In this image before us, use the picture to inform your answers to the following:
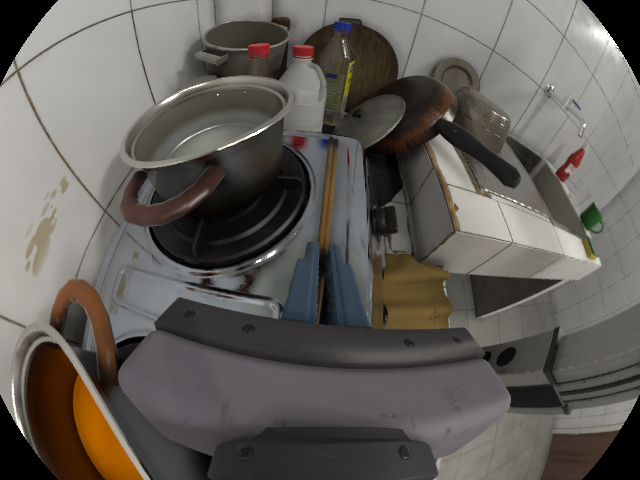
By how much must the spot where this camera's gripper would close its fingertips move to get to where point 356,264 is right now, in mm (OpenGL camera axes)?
(35, -11, -7)

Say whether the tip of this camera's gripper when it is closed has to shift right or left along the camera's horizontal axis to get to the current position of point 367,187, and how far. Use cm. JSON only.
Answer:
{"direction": "right", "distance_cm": 6.1}

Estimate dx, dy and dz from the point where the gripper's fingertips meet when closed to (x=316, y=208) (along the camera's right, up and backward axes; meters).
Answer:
(-0.006, 0.050, -0.039)

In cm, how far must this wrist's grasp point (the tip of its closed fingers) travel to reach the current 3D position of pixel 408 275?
16.3

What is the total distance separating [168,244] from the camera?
198 mm

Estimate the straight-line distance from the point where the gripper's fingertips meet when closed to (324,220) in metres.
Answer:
0.042

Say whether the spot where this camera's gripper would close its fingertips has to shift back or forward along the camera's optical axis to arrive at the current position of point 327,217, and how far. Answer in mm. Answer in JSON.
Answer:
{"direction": "forward", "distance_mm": 24}

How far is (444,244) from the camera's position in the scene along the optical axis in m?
0.272

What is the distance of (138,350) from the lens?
4.2 cm

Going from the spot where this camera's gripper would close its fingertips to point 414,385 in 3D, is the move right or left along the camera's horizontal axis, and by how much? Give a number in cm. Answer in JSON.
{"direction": "right", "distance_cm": 2.6}

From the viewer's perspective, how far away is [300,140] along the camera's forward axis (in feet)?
1.021

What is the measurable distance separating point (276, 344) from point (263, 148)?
156mm

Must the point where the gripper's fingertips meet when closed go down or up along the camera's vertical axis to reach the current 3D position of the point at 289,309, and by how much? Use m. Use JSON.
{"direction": "down", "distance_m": 0.019}

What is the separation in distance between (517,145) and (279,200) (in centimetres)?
91.3

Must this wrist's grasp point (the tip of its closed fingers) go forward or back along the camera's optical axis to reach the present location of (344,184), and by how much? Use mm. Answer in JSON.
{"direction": "forward", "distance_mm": 63}

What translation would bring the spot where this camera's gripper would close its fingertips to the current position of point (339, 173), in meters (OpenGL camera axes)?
(0.024, 0.104, -0.072)

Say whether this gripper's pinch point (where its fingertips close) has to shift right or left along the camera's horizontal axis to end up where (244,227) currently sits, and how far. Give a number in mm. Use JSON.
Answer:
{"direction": "left", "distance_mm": 86}

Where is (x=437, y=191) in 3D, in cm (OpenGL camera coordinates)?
(18.1, 7.5, -29.0)

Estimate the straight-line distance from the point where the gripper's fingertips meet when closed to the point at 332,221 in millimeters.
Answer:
49

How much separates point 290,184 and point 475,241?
0.271 meters
